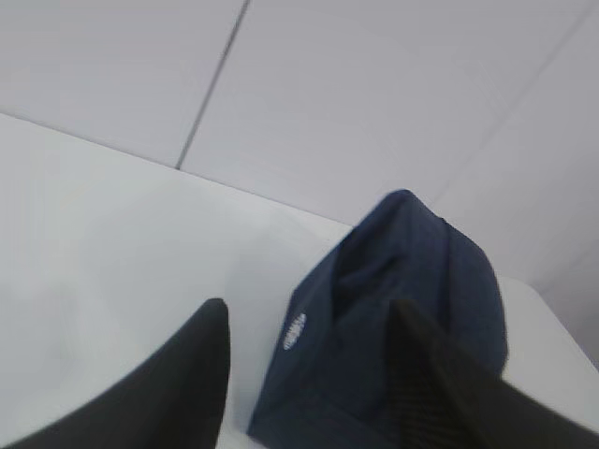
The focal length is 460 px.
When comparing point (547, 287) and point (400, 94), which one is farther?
point (547, 287)

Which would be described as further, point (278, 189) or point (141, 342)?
point (278, 189)

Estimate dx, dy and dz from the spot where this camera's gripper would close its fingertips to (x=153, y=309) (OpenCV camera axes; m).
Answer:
(-0.135, 0.059, 0.301)

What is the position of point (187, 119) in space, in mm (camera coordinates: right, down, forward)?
(-126, -101, 518)

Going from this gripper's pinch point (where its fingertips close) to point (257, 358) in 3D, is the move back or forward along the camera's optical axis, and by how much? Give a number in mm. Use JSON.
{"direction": "forward", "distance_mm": 313}

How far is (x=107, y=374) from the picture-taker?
356 millimetres

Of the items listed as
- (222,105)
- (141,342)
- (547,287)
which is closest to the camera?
(141,342)

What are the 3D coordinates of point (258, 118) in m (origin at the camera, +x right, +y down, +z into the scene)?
(-0.047, -0.106, 0.533)

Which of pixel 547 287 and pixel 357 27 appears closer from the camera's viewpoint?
pixel 357 27

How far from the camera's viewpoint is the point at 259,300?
49.3 cm

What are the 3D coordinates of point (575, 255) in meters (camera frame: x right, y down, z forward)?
(0.476, 0.080, 0.804)

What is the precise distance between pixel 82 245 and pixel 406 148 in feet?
1.283

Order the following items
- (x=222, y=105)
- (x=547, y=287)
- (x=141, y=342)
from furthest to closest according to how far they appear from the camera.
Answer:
(x=547, y=287), (x=222, y=105), (x=141, y=342)

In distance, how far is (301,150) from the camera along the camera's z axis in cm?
57.1

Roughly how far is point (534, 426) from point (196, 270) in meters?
0.440

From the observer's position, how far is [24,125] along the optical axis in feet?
1.642

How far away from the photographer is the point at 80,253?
0.423 metres

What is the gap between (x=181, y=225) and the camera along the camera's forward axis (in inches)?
20.34

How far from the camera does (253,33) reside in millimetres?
465

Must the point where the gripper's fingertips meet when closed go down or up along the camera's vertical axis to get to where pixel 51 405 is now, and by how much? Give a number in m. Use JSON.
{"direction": "down", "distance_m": 0.104}

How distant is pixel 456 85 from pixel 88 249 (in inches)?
17.04

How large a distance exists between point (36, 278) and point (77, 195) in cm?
11.2

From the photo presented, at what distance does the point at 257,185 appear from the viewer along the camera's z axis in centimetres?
61.1

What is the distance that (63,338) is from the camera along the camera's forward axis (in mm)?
360

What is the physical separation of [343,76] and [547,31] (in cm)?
23.1

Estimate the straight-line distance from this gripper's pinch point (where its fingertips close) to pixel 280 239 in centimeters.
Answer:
46.9
